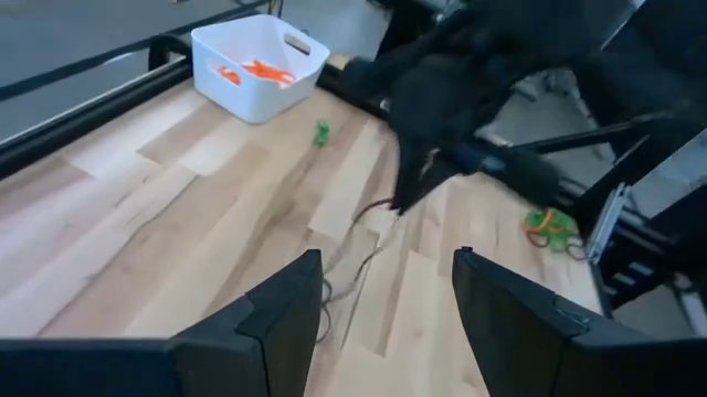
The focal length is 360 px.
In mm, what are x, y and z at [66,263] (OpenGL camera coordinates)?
(-251, -53, -307)

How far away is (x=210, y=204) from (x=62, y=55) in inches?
76.63

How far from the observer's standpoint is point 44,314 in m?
0.28

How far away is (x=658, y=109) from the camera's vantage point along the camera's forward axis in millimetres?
565

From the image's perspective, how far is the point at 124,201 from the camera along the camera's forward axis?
1.202 ft

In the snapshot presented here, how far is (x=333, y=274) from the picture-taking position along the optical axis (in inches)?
15.88

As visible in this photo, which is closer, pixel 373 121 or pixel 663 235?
pixel 373 121

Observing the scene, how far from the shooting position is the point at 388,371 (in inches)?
13.76

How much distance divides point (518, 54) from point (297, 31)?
0.49m

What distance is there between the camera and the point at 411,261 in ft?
1.51

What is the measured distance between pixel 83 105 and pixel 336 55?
0.50 metres

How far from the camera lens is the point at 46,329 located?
0.27 meters

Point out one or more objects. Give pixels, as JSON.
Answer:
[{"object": "single green band", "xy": [322, 133]}]

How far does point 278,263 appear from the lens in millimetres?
386

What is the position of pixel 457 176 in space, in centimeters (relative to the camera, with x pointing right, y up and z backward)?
(18.2, 4.5, -64.3)

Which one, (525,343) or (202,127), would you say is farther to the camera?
(202,127)

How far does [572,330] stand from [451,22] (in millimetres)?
242

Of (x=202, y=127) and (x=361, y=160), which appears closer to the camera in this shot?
(x=202, y=127)
